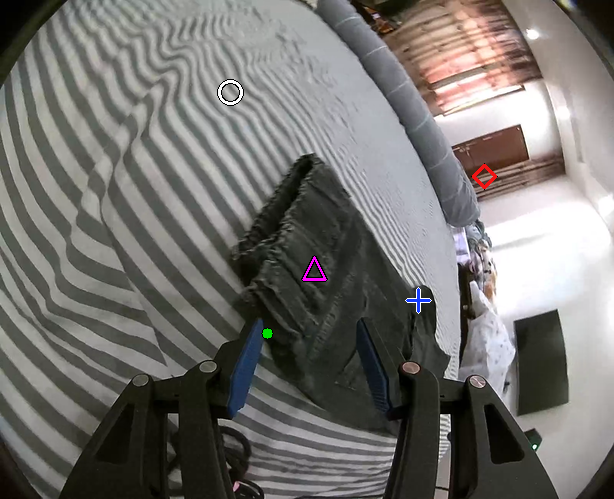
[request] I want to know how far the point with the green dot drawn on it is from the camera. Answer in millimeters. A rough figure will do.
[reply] 144 millimetres
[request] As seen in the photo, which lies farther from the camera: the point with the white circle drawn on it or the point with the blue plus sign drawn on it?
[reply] the point with the blue plus sign drawn on it
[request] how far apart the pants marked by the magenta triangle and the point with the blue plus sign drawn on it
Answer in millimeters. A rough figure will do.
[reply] 286 millimetres
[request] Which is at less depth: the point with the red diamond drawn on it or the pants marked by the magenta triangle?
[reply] the pants marked by the magenta triangle
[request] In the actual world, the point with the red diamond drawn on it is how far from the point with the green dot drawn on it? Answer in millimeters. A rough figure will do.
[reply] 4083 millimetres
